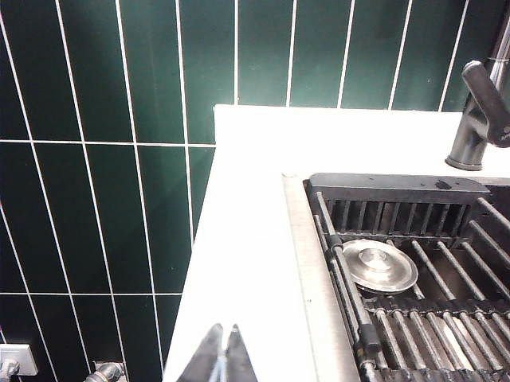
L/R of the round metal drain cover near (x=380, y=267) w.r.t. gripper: right
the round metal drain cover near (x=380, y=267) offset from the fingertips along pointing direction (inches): 9.0
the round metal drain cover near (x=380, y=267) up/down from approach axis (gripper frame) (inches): down by 6.8
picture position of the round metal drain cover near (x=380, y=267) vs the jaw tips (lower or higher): higher
